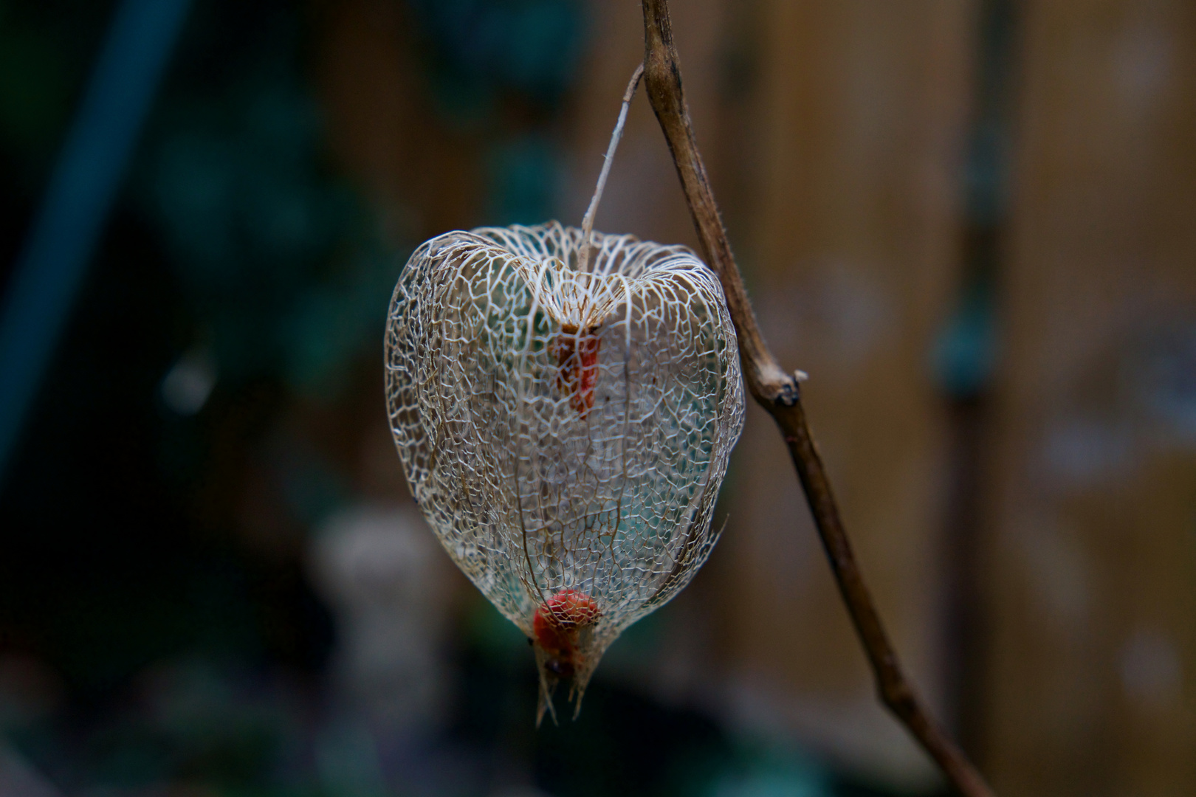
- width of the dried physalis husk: 4 cm
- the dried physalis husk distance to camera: 10 cm
